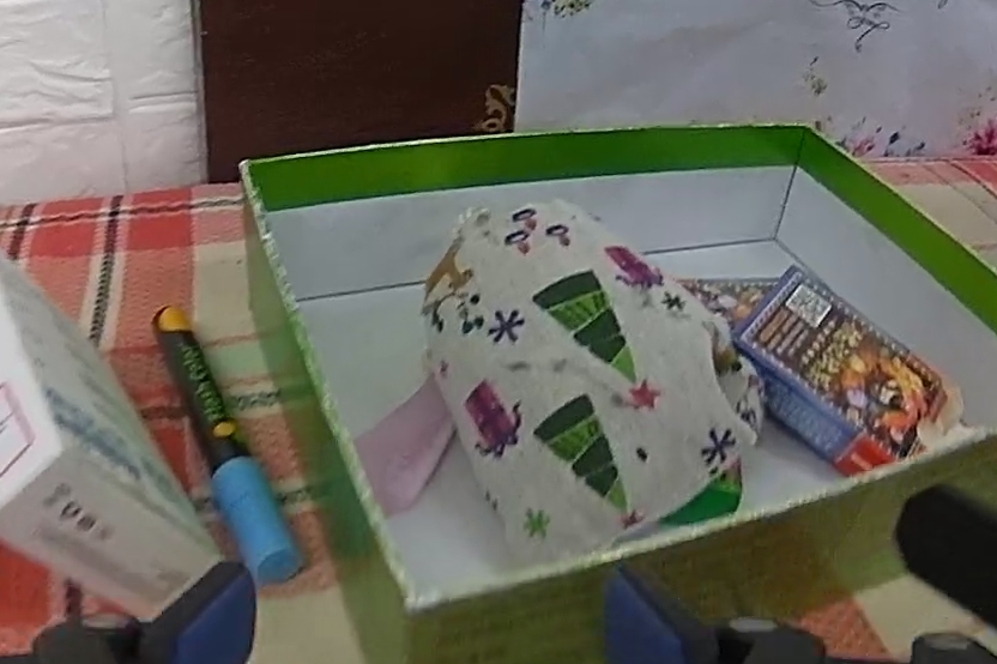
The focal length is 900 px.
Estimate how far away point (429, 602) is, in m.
0.18
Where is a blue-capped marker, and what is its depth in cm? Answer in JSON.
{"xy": [240, 486], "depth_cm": 27.4}
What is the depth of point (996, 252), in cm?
45.4
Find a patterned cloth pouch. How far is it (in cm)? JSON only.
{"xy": [605, 404], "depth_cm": 25.9}
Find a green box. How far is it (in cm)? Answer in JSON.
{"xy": [472, 637], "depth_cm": 19.5}
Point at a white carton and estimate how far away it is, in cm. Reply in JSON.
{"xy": [60, 469], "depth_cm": 20.2}
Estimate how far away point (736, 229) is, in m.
0.43
